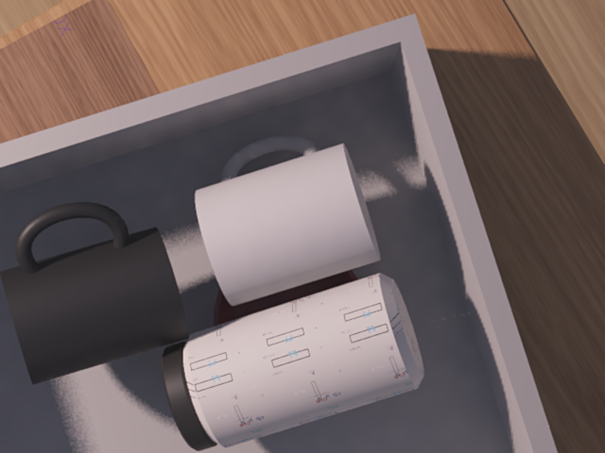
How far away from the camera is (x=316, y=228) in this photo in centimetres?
97.2

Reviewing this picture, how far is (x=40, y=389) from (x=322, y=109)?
269 mm

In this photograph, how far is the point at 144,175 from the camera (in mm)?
1081

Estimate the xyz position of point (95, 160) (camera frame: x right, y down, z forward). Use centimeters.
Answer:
(-14.0, -4.4, 106.9)

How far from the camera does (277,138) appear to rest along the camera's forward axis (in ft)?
3.448

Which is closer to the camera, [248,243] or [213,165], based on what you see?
[248,243]

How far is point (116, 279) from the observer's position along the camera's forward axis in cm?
96.9

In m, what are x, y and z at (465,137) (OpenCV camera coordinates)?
(0.111, -0.061, 1.086)

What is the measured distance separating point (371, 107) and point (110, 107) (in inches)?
7.02

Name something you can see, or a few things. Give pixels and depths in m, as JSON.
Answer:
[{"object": "mug", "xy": [92, 296], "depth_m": 0.965}]

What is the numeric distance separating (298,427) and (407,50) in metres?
0.273

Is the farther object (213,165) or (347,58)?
(213,165)

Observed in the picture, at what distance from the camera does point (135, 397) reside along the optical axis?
1.073m

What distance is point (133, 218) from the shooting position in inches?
42.48

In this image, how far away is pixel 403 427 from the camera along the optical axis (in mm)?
1072

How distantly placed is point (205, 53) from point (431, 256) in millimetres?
208

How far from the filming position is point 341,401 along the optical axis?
97.7 centimetres

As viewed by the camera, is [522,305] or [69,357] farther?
[522,305]
